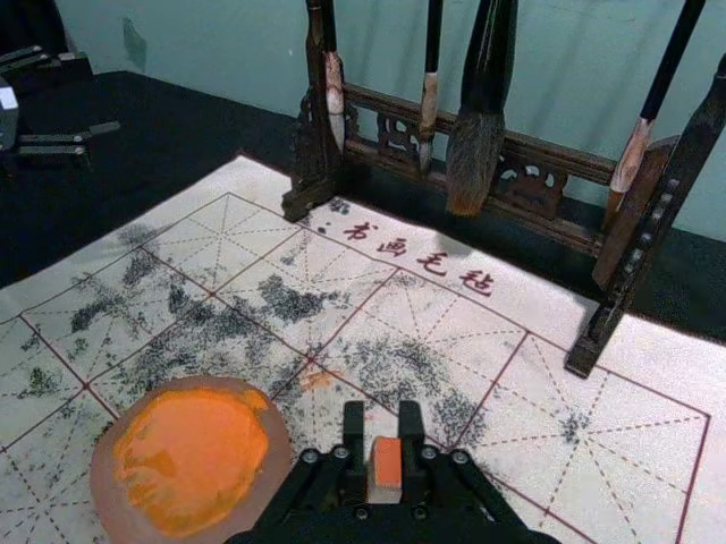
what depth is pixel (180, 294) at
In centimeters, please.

about 32.9 cm

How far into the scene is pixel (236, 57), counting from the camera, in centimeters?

about 54.6 cm

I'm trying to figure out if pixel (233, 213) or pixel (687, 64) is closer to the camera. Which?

pixel (687, 64)

